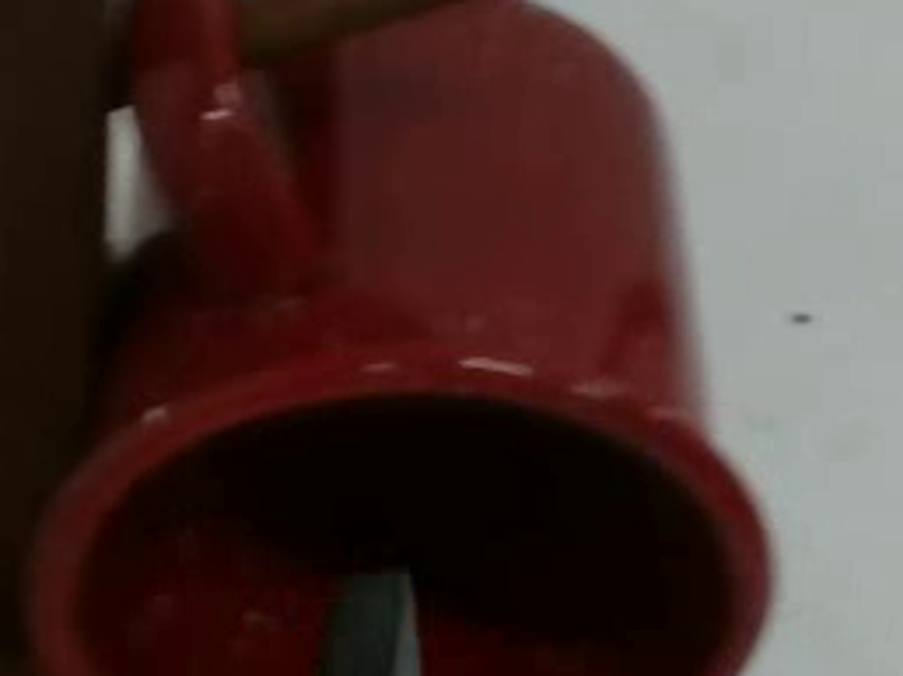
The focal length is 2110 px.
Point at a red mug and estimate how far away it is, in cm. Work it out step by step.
Pixel: (407, 323)
Endpoints: (118, 330), (701, 430)
Size in pixels = √((701 − 118)² + (430 − 330)²) = 592 px
Physical size ≈ 7.8 cm
Depth = focal length × physical size ÷ size in pixels = 2110 × 7.8 ÷ 592 = 27.8 cm
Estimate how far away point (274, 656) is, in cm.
32.0
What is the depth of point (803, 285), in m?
0.448
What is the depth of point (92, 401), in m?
0.286
